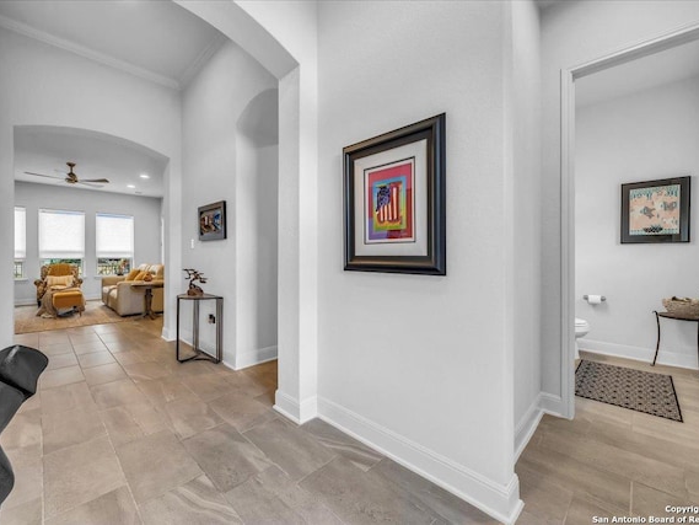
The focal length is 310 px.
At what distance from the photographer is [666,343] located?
10.9 ft

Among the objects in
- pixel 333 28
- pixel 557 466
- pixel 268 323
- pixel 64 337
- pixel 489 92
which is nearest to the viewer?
pixel 489 92

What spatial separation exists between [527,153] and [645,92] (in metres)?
2.73

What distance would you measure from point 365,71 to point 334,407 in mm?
2143

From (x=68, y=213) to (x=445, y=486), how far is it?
1042cm

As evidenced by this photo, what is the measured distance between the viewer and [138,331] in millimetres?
4680

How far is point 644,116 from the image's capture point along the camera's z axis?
346 centimetres

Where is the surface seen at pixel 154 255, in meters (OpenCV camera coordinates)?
(-5.99, -0.23, 9.46)

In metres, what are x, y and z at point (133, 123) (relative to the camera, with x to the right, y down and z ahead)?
(-2.66, -1.70, 3.78)

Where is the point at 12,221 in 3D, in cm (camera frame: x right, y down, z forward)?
(-330, -40, 299)

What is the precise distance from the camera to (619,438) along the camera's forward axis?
199 cm

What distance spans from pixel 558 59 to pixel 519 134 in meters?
1.03

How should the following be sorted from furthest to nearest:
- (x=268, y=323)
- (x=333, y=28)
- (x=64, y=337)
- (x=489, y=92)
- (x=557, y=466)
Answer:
1. (x=64, y=337)
2. (x=268, y=323)
3. (x=333, y=28)
4. (x=557, y=466)
5. (x=489, y=92)

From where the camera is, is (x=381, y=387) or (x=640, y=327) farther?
(x=640, y=327)

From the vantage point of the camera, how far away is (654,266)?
3.42m

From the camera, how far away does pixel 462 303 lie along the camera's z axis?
4.92ft

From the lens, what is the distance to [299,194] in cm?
214

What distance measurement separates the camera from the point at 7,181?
2918mm

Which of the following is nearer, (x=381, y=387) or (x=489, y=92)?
(x=489, y=92)

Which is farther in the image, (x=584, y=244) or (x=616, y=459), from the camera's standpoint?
(x=584, y=244)

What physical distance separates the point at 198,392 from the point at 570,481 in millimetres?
2540

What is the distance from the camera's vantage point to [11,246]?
293 centimetres

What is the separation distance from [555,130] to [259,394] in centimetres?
303
